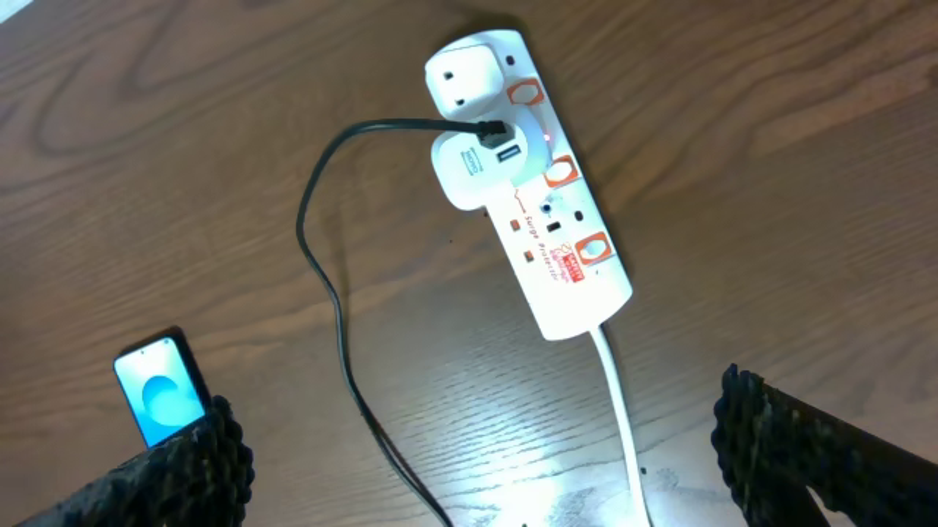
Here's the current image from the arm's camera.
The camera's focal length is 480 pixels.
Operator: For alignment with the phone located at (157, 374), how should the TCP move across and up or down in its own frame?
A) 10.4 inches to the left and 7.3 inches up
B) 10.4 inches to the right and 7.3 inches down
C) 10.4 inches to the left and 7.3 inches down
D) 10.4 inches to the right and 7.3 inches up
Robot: C)
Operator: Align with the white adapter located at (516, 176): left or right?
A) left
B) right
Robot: B)
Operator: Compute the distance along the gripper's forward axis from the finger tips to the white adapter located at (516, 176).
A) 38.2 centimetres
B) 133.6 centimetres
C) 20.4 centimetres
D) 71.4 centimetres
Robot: C)
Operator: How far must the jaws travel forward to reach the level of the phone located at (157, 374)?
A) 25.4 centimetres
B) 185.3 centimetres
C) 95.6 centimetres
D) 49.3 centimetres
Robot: A)
